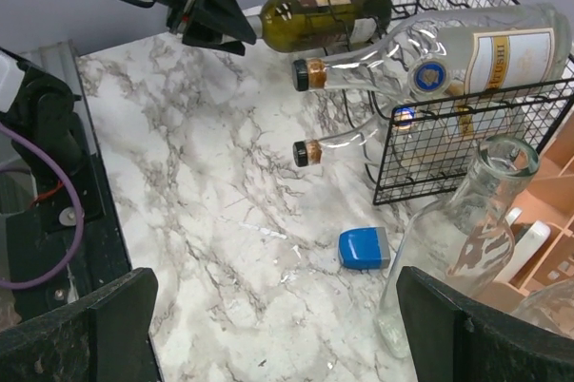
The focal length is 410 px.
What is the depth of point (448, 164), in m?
0.482
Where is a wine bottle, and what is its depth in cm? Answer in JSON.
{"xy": [473, 49], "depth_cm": 35.8}
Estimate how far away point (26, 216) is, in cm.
49.8
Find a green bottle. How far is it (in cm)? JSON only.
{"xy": [306, 21], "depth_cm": 55.7}
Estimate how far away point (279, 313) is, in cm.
42.7
